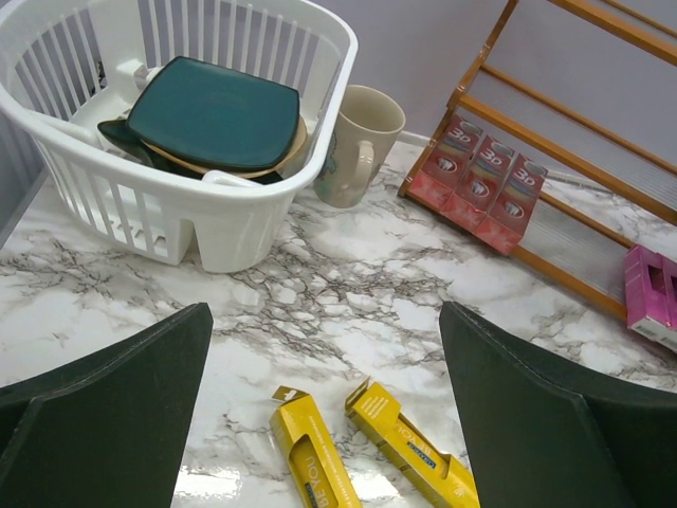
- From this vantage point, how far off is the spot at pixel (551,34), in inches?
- 23.4 inches.
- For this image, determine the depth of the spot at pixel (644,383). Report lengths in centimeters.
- 54.3 centimeters.
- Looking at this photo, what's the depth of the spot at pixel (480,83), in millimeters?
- 632 millimeters.
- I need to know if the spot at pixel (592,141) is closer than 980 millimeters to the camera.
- Yes.
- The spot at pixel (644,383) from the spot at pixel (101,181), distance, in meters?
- 0.677 meters.
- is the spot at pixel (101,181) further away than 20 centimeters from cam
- Yes.
